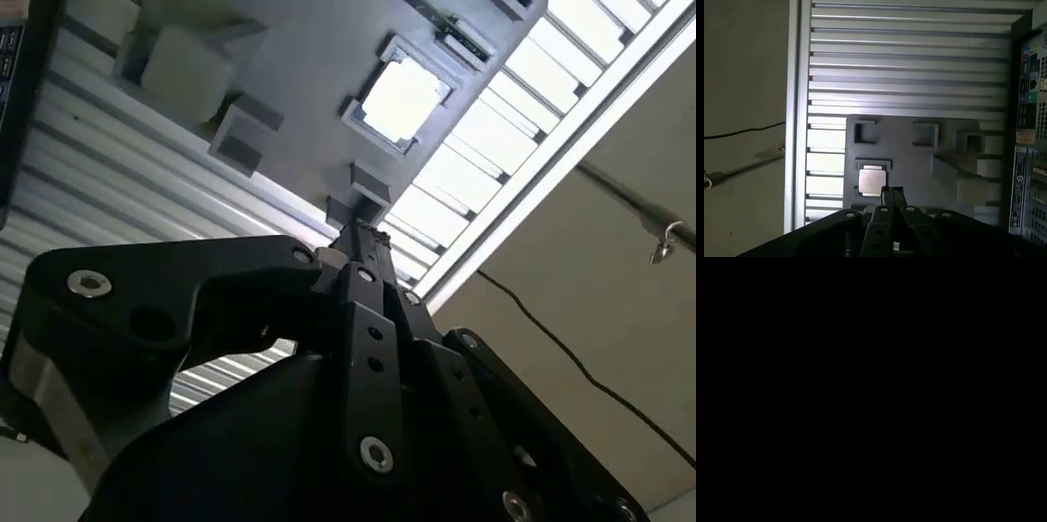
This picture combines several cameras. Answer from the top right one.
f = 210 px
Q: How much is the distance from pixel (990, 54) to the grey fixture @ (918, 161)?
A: 21.0 cm.
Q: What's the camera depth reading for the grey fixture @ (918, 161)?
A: 34.6 cm.
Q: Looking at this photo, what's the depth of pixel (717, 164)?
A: 119.7 cm.
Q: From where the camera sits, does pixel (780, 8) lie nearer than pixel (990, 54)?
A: No.
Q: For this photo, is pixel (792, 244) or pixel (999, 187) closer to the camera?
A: Pixel (792, 244).
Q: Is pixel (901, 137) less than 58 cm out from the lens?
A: Yes.
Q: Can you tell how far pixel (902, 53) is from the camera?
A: 34.6 cm.
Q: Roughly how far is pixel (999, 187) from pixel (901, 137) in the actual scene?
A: 18.6 cm.
